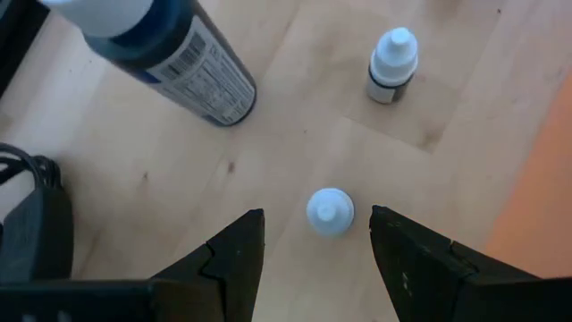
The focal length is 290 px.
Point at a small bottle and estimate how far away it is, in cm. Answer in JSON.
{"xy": [394, 62], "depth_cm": 10.6}
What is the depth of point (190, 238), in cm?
15.0
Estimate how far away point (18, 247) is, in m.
0.120
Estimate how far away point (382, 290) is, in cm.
13.0
